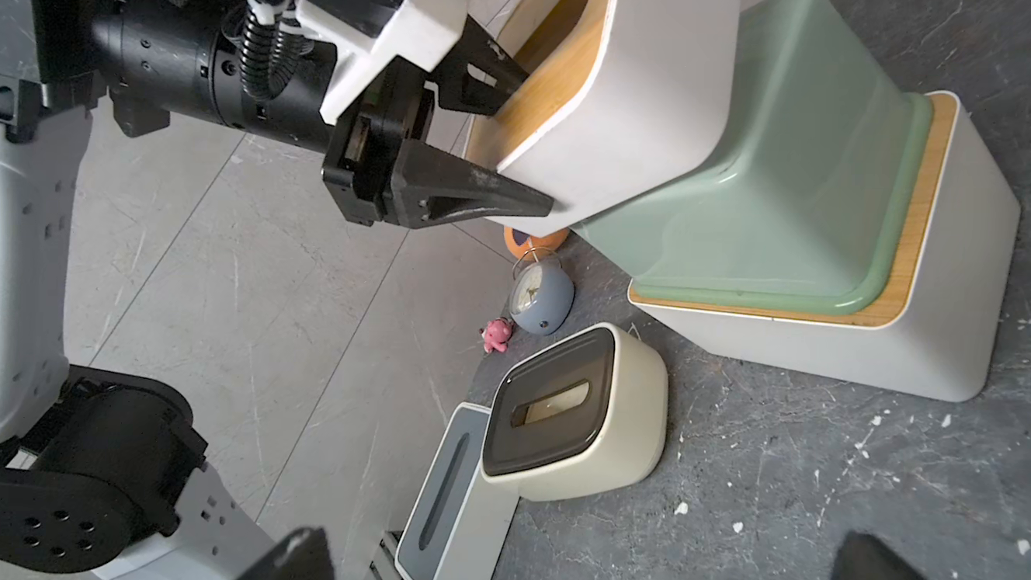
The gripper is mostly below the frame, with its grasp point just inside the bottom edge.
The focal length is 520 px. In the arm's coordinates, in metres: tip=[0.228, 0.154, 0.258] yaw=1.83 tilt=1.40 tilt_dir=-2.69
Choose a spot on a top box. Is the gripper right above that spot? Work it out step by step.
Top box: at (661, 56)
Where the gripper would land: below the image
Gap right in the image ≈ 0.036 m
Gap up in the image ≈ 0.154 m
Image right, in the arm's axes = (cos(yaw), sin(yaw)) = (cos(1.83), sin(1.83)) = (-0.256, 0.967)
Image up, in the arm's axes = (-sin(yaw), cos(yaw)) = (-0.967, -0.256)
Move = gap right · image right + gap up · image up = 0.036 · (-0.256, 0.967) + 0.154 · (-0.967, -0.256) = (-0.158, -0.005) m
Target = tip + move = (0.228, 0.154) + (-0.158, -0.005) = (0.070, 0.149) m
Length of the move = √((-0.158)² + (-0.005)²) = 0.158 m
Lined up (within 0.02 m)? 0.158 ≥ 0.02, so no
